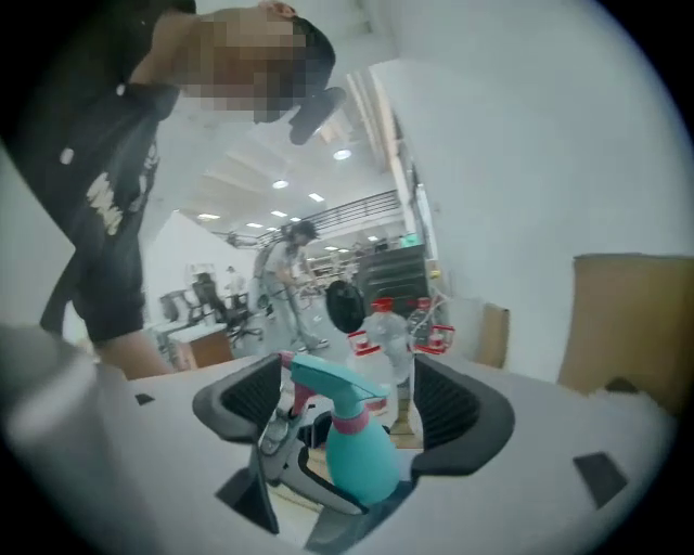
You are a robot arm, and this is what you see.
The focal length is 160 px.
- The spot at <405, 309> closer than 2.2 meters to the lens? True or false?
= True
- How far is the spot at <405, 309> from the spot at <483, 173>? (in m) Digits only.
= 0.92
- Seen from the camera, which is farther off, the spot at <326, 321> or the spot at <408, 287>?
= spot at <326, 321>
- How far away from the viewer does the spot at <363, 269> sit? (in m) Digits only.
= 1.21
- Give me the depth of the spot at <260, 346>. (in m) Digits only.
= 2.04
